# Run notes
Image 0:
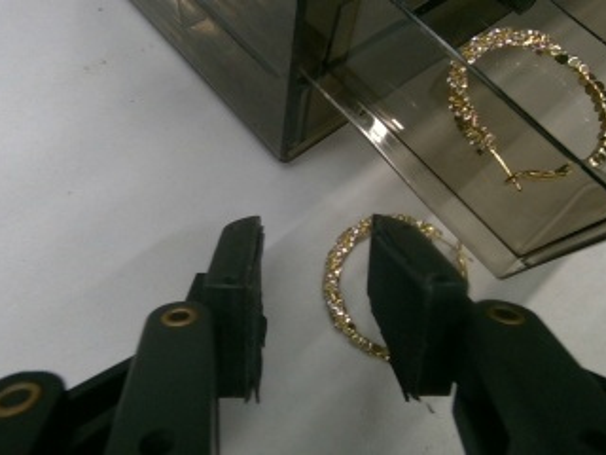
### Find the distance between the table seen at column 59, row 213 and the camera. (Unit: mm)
119 mm

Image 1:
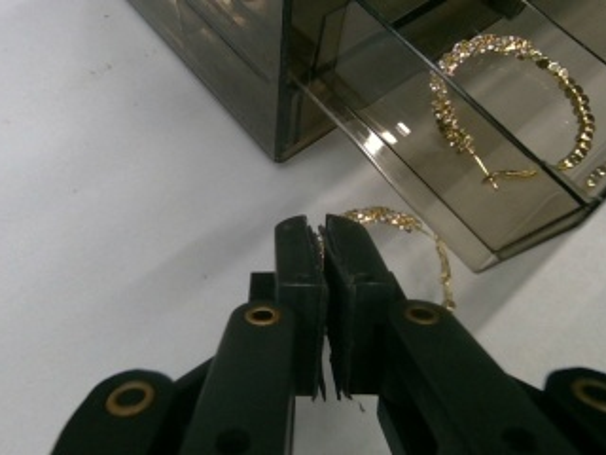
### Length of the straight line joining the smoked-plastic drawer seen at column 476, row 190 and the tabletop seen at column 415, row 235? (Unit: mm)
49 mm

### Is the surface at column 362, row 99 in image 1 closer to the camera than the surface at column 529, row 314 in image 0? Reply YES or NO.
NO

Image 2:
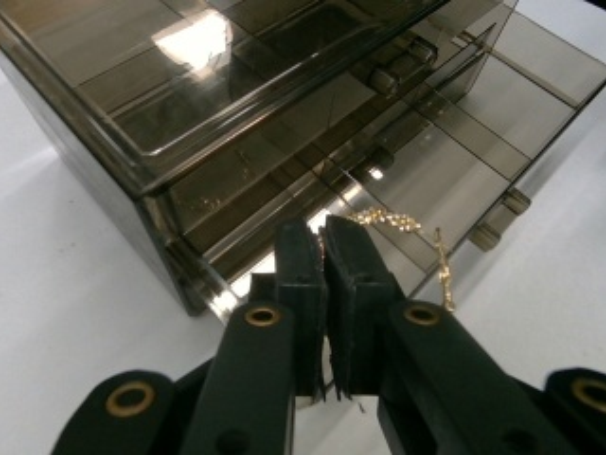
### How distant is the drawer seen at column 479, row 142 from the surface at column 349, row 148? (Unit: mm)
113 mm

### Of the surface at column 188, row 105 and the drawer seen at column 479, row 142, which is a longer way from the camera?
The drawer seen at column 479, row 142

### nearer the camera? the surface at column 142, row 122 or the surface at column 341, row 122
The surface at column 142, row 122

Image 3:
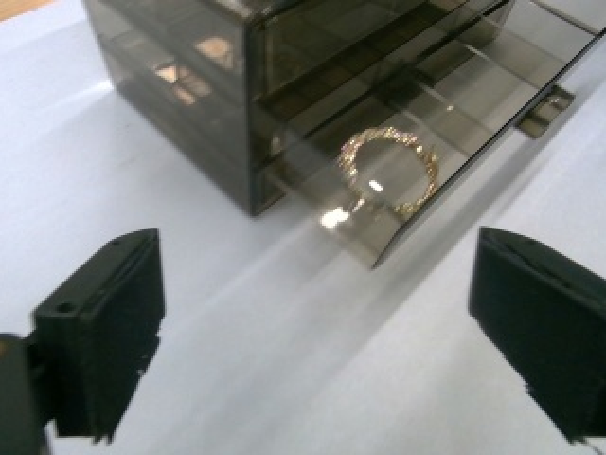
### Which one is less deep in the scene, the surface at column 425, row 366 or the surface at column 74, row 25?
The surface at column 425, row 366

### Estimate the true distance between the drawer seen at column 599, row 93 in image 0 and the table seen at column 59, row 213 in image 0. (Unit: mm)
153 mm

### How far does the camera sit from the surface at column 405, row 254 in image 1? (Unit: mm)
132 mm

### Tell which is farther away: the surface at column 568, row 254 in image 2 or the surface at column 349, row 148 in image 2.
The surface at column 568, row 254 in image 2

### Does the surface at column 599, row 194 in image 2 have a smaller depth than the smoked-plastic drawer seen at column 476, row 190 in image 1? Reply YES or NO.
NO

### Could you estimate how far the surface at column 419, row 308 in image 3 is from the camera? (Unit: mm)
190 mm

